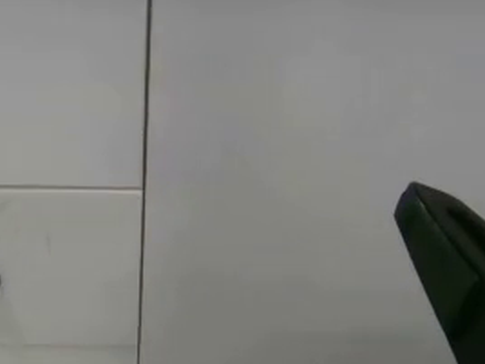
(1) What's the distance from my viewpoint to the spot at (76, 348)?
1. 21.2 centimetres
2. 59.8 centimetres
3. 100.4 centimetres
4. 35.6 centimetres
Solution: 2
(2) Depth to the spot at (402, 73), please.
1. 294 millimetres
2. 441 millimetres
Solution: 2
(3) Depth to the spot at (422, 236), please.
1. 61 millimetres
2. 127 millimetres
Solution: 2
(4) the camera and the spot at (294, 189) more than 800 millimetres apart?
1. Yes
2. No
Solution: 2
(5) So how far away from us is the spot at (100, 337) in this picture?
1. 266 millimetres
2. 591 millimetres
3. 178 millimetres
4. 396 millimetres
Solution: 2
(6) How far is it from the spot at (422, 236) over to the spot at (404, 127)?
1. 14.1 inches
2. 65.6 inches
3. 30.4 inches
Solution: 1
